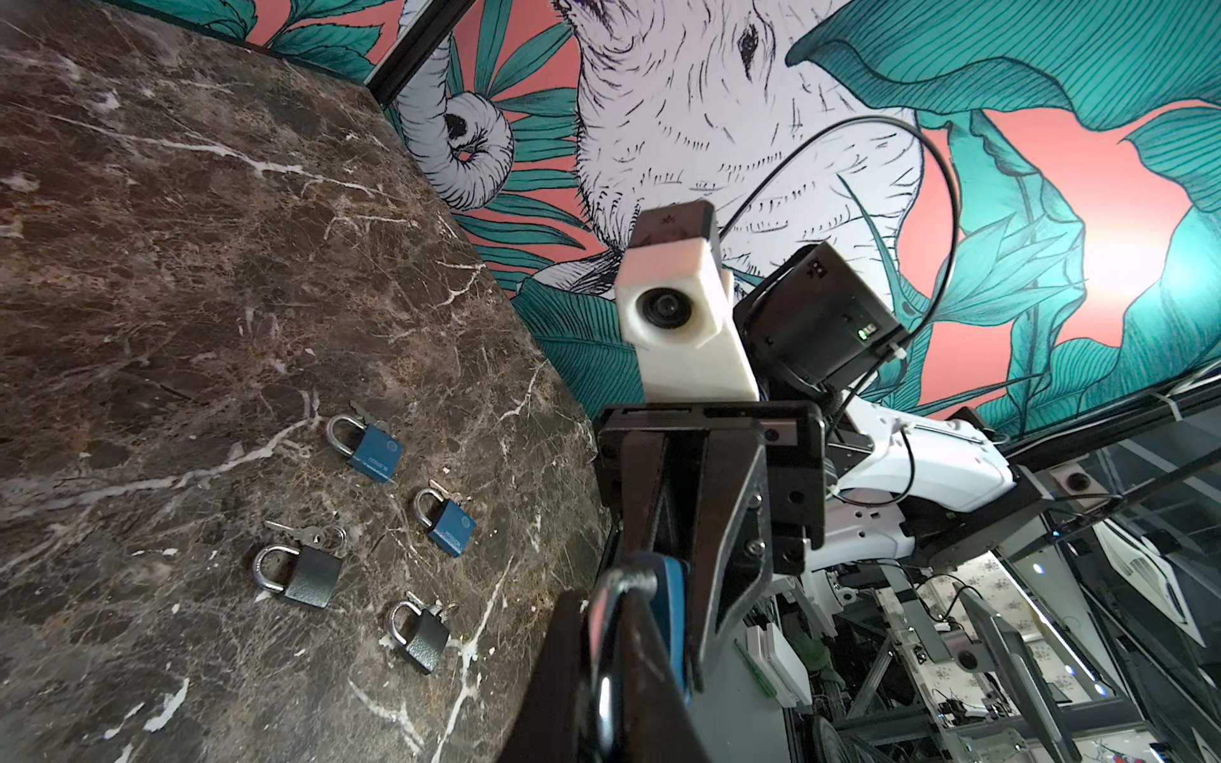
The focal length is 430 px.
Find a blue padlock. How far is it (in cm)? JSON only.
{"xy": [451, 531], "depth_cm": 38.5}
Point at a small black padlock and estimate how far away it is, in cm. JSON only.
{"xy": [426, 645], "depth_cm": 32.3}
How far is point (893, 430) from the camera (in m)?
0.341
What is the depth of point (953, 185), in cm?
56.9
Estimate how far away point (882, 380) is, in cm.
68.3
